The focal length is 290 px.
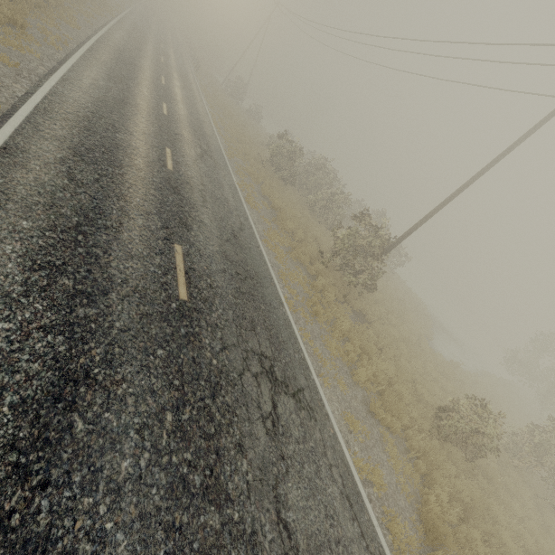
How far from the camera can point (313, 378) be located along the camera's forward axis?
7263mm

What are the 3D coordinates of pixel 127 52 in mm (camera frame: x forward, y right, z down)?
(16893, -8862, -13310)

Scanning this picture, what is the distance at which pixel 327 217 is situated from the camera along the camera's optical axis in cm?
2095

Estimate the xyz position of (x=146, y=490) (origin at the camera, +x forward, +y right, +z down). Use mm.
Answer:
(3302, -1495, 2433)

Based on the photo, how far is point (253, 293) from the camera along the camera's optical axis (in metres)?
7.95

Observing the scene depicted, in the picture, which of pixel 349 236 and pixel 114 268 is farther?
pixel 349 236

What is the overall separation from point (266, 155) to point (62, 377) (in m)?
26.0

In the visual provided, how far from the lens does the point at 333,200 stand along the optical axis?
66.5 ft

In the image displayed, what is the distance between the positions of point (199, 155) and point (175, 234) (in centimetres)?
707

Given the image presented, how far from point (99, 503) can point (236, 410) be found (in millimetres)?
2227

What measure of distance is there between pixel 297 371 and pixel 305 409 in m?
0.94

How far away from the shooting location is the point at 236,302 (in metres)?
7.04

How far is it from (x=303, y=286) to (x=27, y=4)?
615 inches

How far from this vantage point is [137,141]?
9.45 m

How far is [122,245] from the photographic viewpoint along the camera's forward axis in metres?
5.71

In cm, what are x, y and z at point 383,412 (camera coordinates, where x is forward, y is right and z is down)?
(851, 309, 393)

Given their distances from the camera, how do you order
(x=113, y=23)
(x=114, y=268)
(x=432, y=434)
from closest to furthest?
1. (x=114, y=268)
2. (x=432, y=434)
3. (x=113, y=23)

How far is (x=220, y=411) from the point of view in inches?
183

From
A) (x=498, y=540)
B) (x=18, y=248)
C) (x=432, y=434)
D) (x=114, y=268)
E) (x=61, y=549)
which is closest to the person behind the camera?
(x=61, y=549)

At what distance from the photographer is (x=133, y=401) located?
3850mm

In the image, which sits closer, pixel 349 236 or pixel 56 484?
pixel 56 484

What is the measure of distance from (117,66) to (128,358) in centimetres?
1574

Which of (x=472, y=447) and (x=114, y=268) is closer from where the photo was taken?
(x=114, y=268)
